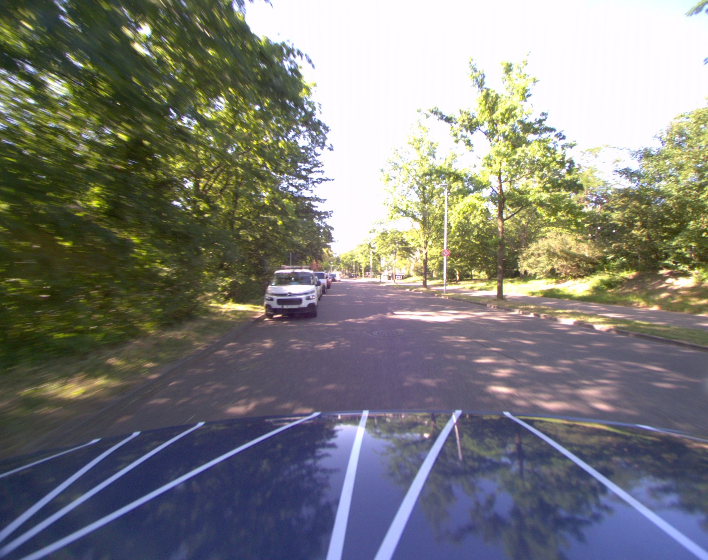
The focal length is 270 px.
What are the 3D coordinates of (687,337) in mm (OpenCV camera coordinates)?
(9346, 1617, 7266)

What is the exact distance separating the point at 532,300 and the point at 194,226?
19.2 metres

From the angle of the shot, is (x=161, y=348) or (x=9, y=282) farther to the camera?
(x=161, y=348)

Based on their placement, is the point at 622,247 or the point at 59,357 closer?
the point at 59,357

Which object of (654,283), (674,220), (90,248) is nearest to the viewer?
(90,248)

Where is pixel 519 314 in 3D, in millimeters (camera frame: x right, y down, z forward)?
(7560, 1532, 12129)

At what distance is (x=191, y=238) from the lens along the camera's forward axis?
6357 mm

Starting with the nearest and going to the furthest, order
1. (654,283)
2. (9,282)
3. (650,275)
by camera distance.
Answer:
(9,282) → (654,283) → (650,275)

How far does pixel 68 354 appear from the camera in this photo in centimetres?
458

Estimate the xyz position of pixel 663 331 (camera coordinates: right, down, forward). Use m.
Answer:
(9.93, 1.65, 8.36)

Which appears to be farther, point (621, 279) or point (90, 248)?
point (621, 279)

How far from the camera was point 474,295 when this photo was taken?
2191 centimetres

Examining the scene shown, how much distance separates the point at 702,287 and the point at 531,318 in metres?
7.92

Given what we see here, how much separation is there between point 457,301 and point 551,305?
5126 millimetres

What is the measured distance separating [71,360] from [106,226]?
8.61ft

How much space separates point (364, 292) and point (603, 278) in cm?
1619

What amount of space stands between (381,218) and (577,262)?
17.9 meters

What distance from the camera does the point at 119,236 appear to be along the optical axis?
5790 mm

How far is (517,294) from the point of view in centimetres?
2039

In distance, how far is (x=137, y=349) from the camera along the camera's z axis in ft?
18.9

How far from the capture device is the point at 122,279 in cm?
512

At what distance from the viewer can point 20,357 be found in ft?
14.1

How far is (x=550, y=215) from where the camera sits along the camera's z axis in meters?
15.8
